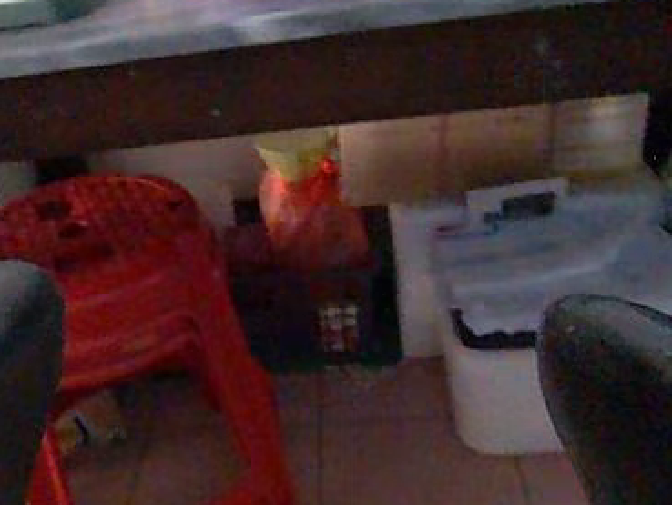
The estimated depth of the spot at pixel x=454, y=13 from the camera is 49 centimetres.
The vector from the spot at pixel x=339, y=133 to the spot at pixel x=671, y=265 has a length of 47 centimetres.
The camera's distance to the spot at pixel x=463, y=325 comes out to 95 centimetres.
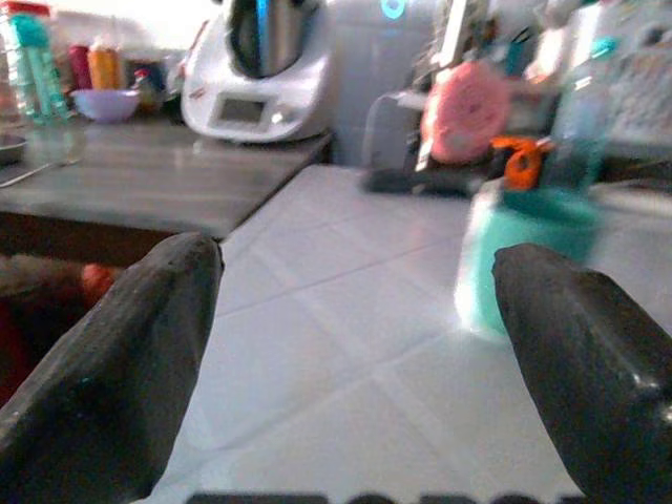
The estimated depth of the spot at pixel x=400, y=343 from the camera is 25 centimetres.
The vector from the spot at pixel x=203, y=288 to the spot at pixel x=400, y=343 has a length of 18 centimetres.
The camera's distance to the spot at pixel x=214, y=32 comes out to 88 centimetres.
